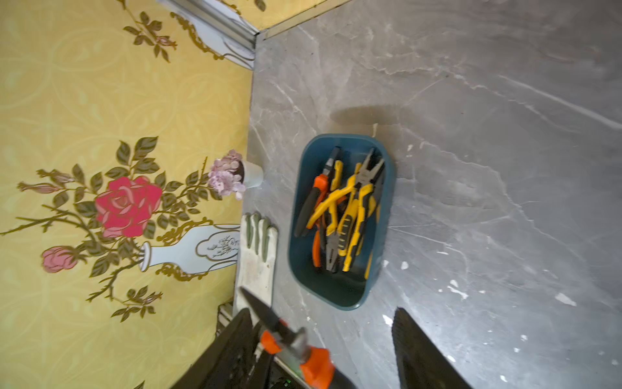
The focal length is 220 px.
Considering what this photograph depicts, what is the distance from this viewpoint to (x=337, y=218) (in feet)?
1.135

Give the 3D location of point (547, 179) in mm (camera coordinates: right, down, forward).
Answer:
(254, -17, 241)

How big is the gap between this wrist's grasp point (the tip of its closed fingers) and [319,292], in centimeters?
26.6

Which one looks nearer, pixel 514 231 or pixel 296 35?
pixel 514 231

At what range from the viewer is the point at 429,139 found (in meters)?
0.314

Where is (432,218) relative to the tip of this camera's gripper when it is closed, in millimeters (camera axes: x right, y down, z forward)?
(161, -21, 214)

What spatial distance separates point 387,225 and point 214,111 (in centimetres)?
50.5

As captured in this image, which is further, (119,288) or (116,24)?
(119,288)

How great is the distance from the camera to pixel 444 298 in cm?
29.8

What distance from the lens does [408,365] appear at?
0.253 feet

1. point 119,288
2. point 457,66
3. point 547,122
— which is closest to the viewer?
point 547,122

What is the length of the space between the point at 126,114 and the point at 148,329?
0.466m

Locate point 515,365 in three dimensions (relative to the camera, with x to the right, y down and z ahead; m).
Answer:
(0.230, 0.184, 0.254)

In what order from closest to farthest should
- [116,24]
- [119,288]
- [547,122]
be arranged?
[547,122], [116,24], [119,288]

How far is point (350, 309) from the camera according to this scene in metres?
0.305

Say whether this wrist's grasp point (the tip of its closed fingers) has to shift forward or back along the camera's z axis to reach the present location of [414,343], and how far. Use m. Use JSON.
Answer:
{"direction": "back", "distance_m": 0.021}

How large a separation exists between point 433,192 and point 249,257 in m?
0.438

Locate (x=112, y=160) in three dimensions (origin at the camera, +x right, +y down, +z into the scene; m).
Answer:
(-0.411, -0.065, 0.438)

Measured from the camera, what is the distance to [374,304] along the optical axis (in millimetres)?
358

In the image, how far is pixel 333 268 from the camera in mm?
362

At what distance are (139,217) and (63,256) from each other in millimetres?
125

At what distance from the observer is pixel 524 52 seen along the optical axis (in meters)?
0.256

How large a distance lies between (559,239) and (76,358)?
81.4cm

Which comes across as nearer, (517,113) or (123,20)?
(517,113)

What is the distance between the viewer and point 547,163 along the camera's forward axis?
242 millimetres

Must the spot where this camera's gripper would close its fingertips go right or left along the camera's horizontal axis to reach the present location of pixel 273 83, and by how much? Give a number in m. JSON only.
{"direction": "left", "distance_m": 0.105}

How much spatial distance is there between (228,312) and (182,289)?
137 mm
